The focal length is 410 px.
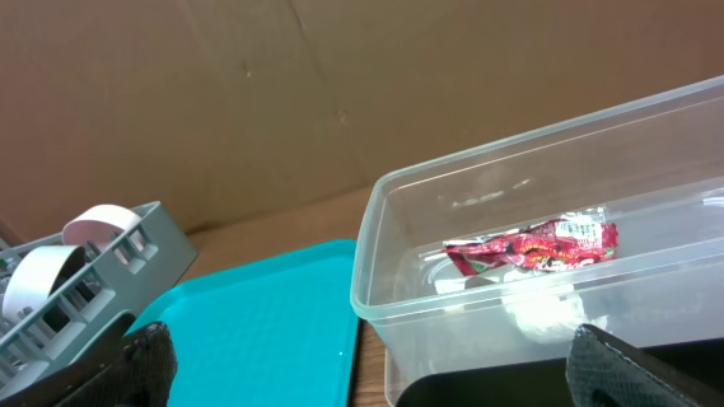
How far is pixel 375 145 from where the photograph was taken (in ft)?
2.030

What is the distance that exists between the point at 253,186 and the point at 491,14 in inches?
17.34

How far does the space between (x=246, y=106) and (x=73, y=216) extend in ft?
1.501

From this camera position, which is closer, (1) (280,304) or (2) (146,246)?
(1) (280,304)

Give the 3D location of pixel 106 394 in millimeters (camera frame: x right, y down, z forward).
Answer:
(-45, 34, 74)

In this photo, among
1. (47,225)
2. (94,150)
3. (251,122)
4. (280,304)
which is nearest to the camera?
(280,304)

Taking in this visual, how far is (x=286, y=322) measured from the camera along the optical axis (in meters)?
0.423

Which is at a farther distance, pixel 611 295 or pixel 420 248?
pixel 420 248

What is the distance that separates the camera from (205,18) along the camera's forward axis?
563mm

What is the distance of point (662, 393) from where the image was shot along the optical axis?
0.065m

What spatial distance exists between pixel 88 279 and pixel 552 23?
0.637 meters

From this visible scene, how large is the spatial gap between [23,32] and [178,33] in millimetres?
255

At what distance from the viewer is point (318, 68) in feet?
1.881

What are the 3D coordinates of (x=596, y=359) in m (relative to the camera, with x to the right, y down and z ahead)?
(0.048, 0.032, 0.084)

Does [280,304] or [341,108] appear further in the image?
[341,108]

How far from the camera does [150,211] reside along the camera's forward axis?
0.600m

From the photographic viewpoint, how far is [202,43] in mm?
582

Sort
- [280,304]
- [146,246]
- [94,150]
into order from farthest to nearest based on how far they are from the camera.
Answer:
[94,150] > [146,246] > [280,304]

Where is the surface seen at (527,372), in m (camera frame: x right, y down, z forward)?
(0.093, 0.095, 0.231)

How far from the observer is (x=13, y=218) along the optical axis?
0.836 meters

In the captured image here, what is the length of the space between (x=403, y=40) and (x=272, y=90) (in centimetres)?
20.3

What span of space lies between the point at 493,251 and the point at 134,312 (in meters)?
0.449

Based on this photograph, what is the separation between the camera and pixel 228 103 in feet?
2.042
